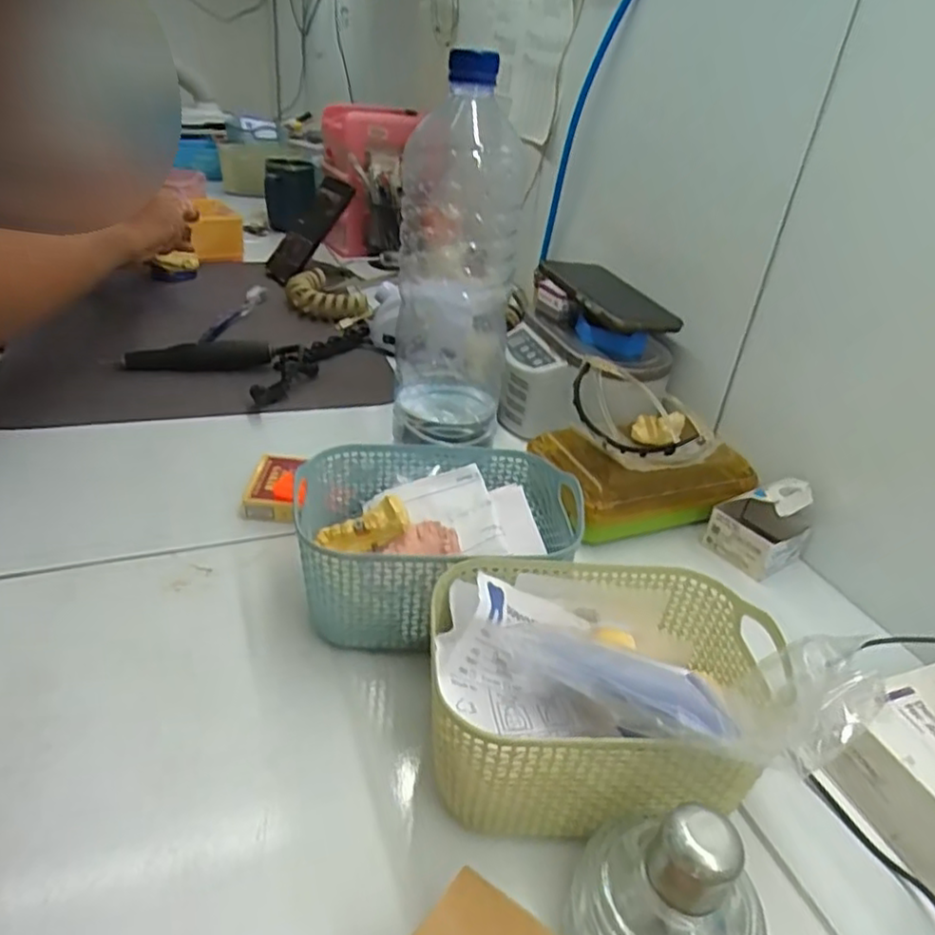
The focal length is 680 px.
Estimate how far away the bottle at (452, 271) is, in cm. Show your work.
Edge pixels: (467, 49), (454, 444)
Real span ≈ 29.5 cm
Apparent span = √((467 - 454)² + (444 - 49)²) = 395 px
Distance = focal length × real span / apparent span = 680 × 29.5 / 395 = 50.8 cm
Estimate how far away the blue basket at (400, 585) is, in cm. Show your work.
Edge pixels: (295, 532), (584, 532)
Real span ≈ 18.8 cm
Apparent span = 584 - 295 = 289 px
Distance = focal length × real span / apparent span = 680 × 18.8 / 289 = 44.2 cm
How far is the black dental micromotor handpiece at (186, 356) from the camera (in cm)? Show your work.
Edge pixels: (122, 356), (272, 356)
Real span ≈ 15.7 cm
Apparent span = 272 - 122 = 150 px
Distance = focal length × real span / apparent span = 680 × 15.7 / 150 = 71.2 cm
